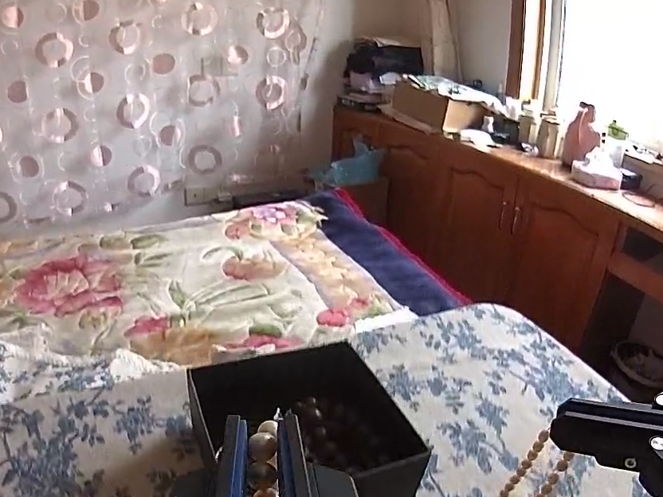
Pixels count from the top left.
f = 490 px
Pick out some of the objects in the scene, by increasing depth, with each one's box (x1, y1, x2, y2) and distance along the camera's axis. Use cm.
1. wooden cabinet: [508, 174, 619, 350], 127.9 cm
2. pink bottle: [561, 102, 601, 168], 130.3 cm
3. wooden cabinet: [433, 146, 520, 302], 165.5 cm
4. cardboard box: [391, 78, 487, 131], 167.9 cm
5. blue plastic bag: [312, 137, 385, 187], 194.4 cm

